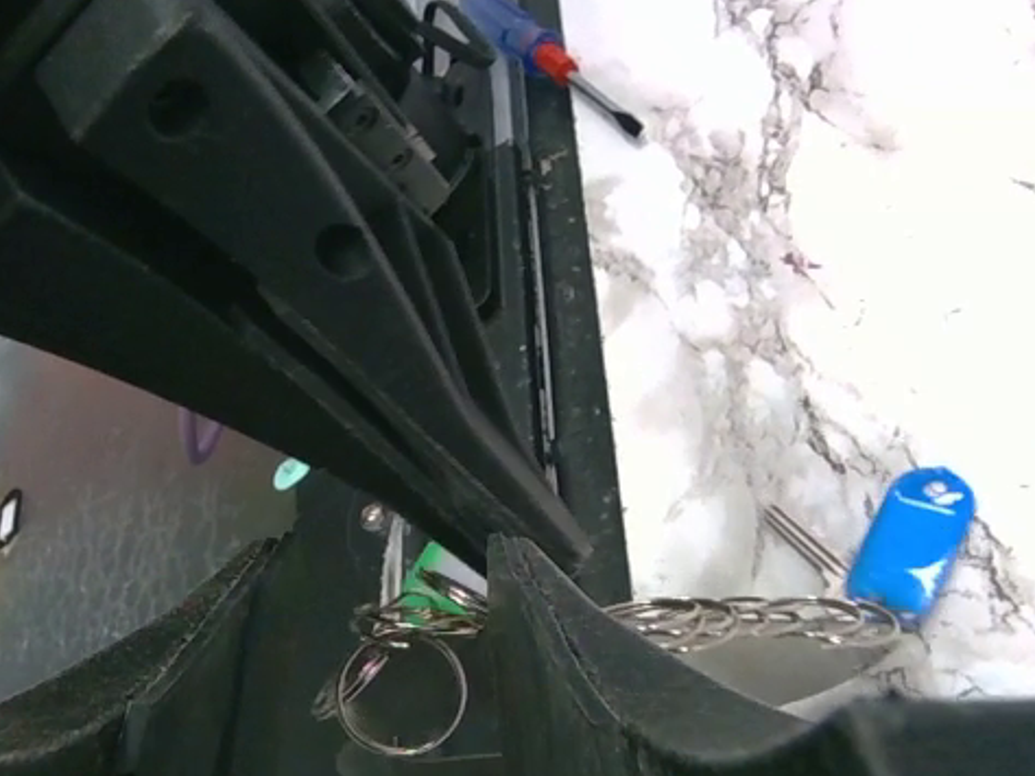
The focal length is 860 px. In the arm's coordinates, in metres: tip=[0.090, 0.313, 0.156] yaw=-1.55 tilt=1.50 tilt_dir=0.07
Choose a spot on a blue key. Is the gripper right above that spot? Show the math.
Blue key: at (911, 547)
Spot straight below the gripper: (683, 749)
Gap right in the picture ≈ 0.075 m
Gap up in the picture ≈ 0.036 m
Picture right, in the arm's axes = (cos(yaw), sin(yaw)) = (cos(-1.55), sin(-1.55)) = (0.021, -1.000)
Picture up, in the arm's axes = (-sin(yaw), cos(yaw)) = (1.000, 0.021)
Move = gap right * picture right + gap up * picture up = 0.075 * (0.021, -1.000) + 0.036 * (1.000, 0.021) = (0.038, -0.074) m
Goal = tip + move = (0.090, 0.313) + (0.038, -0.074) = (0.128, 0.239) m
Distance to move = sqrt(0.038^2 + (-0.074)^2) = 0.083 m
Lined up (within 0.02 m)? 0.083 >= 0.02, so no
